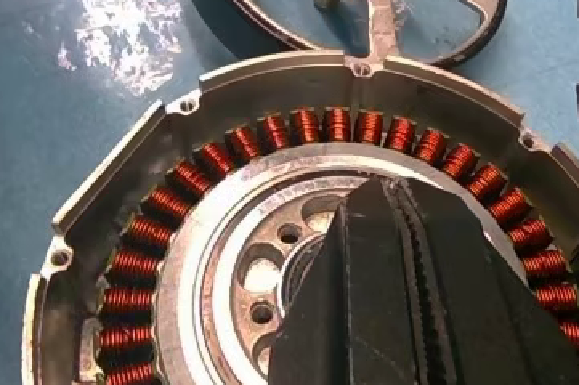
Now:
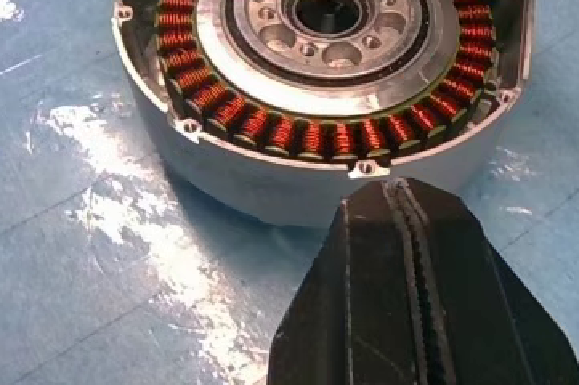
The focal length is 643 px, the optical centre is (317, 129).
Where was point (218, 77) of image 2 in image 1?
[164, 384]
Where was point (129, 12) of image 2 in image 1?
[68, 254]
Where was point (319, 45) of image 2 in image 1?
hidden
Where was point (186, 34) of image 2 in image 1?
[143, 296]
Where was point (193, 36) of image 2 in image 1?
[152, 300]
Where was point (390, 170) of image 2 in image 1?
out of view
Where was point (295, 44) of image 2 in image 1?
hidden
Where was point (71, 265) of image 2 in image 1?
out of view
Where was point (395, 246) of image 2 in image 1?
on the gripper
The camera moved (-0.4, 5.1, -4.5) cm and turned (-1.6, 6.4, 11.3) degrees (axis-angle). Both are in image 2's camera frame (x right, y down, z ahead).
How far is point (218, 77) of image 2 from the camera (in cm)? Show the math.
Same point in image 1: (164, 384)
Lens distortion: small
Corrected for the turn = (164, 384) rotated by (1.6, -6.4, -11.3) degrees = (141, 403)
Disparity in y = 403 − 77 = 326 px
Pixels from centre = 403 − 129 = 274 px
Depth = (focal length × move down − pixels from centre × move ahead) ÷ disparity = (643 × 5.1 − 274 × (-4.5)) ÷ 326 = (3279.3 − (-1233)) ÷ 326 = 4512.3 ÷ 326 = 13.8 cm
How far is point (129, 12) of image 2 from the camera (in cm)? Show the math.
Same point in image 1: (68, 254)
Lens distortion: small
Corrected for the turn = (68, 254) rotated by (1.6, -6.4, -11.3) degrees = (13, 297)
Disparity in y = 297 − 12 = 285 px
Pixels from centre = 297 − 129 = 168 px
Depth = (focal length × move down − pixels from centre × move ahead) ÷ disparity = (643 × 5.1 − 168 × (-4.5)) ÷ 285 = (3279.3 − (-756)) ÷ 285 = 4035.3 ÷ 285 = 14.2 cm
